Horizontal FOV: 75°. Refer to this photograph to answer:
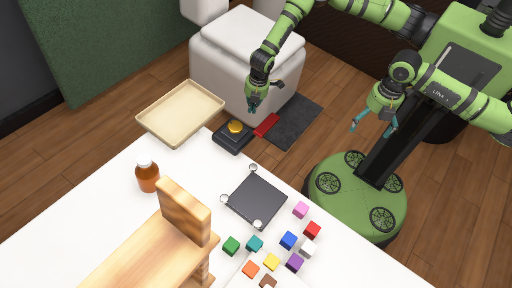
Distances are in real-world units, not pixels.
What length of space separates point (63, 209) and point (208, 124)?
1.36 metres

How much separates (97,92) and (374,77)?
2073 millimetres

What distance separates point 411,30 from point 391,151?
2.325ft

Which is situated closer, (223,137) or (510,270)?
(223,137)

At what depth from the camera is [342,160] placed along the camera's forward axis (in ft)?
6.24

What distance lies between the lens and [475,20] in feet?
3.22

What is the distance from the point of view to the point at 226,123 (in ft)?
3.72

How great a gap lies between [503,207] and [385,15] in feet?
5.96

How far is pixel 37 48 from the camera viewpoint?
188.5 cm

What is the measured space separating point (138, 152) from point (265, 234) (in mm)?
474

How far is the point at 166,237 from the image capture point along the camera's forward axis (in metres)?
0.47

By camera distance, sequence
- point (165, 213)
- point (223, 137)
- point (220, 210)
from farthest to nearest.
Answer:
point (223, 137)
point (220, 210)
point (165, 213)

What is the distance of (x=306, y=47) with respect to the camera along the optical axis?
2.86 metres

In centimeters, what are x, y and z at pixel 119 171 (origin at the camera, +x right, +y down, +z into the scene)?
(-41.4, 8.3, 101.6)

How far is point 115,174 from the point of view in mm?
1008

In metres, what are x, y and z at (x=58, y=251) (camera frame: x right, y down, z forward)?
(-0.508, 0.276, 0.860)

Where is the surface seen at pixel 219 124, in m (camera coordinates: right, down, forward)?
(-0.245, -0.131, 2.246)

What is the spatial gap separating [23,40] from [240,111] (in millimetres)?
1250

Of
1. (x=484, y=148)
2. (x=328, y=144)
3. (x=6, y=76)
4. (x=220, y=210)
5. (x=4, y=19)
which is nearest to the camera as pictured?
(x=220, y=210)

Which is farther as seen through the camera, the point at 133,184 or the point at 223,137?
the point at 223,137

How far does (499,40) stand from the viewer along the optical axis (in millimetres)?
933

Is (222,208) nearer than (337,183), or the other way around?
(222,208)

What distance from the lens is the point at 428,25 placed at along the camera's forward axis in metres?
1.00
